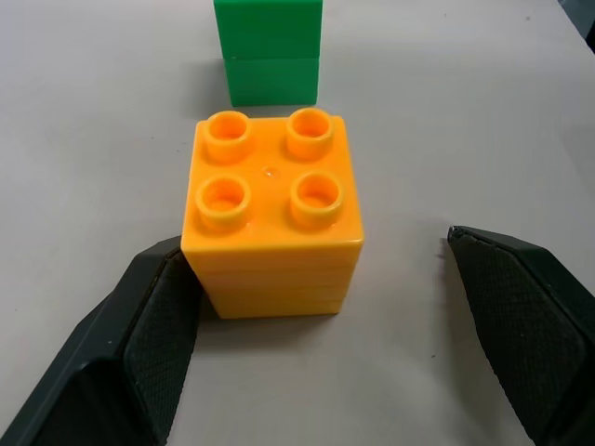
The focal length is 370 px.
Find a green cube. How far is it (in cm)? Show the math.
Location: (271, 81)
Endpoints: (228, 83), (317, 81)
Span in the image = √((317 - 228)² + (83 - 81)²) = 89 px
Physical span ≈ 2.9 cm
Depth = focal length · physical span / span in the image = 370 · 2.9 / 89 = 12.1 cm
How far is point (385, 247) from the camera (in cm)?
9.7
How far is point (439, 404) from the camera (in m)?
0.076
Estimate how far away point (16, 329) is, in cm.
8.4
